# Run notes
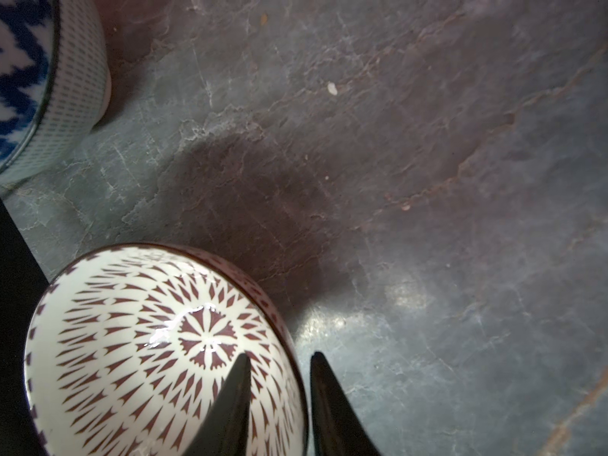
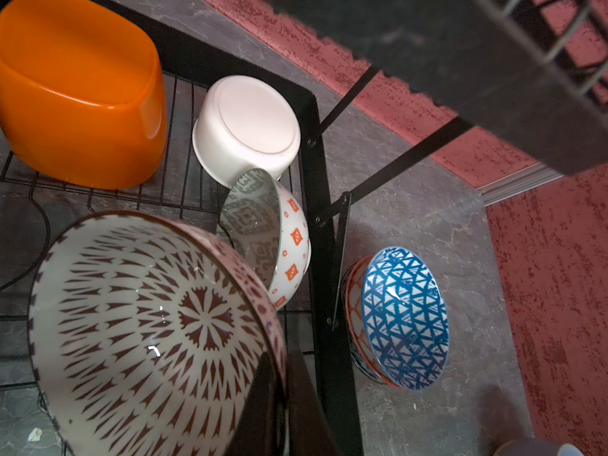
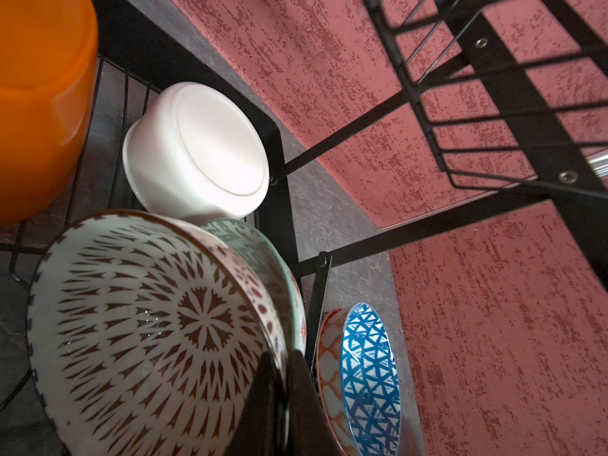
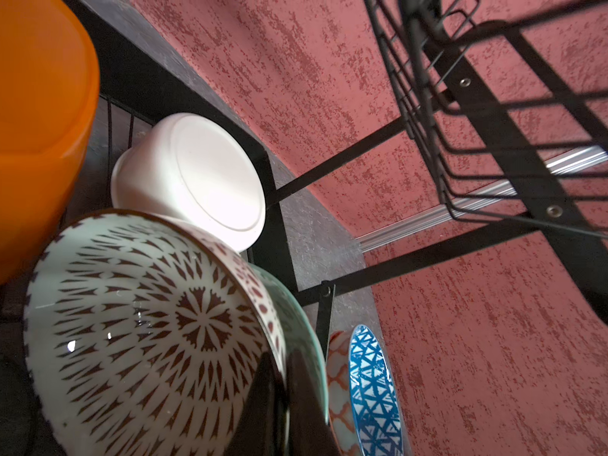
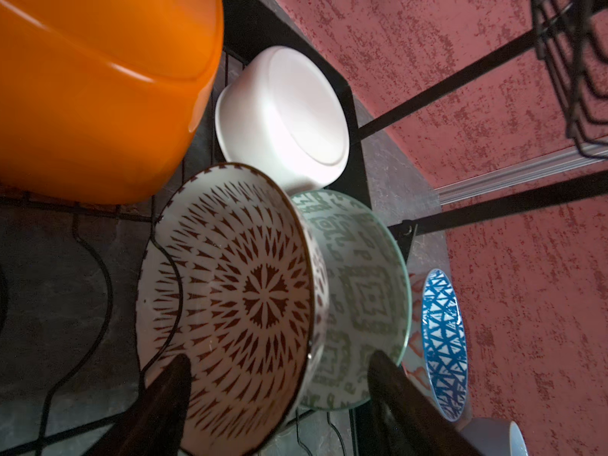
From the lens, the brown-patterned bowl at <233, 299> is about 15.3 centimeters away.
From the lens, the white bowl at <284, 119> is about 16.2 centimeters away.
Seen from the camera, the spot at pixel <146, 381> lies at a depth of 12.1 centimeters.
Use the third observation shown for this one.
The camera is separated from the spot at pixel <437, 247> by 71.0 centimeters.
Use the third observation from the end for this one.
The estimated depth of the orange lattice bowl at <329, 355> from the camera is 20.3 centimeters.
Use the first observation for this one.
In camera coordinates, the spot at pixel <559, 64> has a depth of 12.0 centimeters.
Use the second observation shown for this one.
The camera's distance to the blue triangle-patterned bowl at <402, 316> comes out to 29.9 centimeters.
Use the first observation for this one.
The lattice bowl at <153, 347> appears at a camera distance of 13.1 centimeters.
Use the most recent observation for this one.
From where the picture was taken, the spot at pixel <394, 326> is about 13.4 centimeters away.
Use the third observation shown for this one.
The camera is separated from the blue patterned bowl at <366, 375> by 27.9 centimeters.
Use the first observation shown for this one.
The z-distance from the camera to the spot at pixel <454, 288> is 13.6 centimeters.
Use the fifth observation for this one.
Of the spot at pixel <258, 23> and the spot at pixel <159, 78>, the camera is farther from the spot at pixel <258, 23>.
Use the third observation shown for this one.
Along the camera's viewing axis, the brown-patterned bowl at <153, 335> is 13.0 centimeters out.
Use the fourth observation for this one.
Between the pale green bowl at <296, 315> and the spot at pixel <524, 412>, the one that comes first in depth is the pale green bowl at <296, 315>.
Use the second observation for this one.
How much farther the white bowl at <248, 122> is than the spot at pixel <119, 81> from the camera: 8.3 centimeters.
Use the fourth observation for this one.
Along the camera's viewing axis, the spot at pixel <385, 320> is 70.5 centimeters out.
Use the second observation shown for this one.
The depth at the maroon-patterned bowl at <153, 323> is 13.2 centimeters.
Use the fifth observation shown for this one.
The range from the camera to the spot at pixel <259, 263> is 15.0 centimeters.
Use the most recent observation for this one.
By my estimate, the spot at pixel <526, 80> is 46.1 centimeters from the camera.
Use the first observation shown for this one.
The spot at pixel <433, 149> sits 12.7 centimeters from the camera.
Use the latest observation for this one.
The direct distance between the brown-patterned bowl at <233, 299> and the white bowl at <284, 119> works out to 11.0 centimeters.
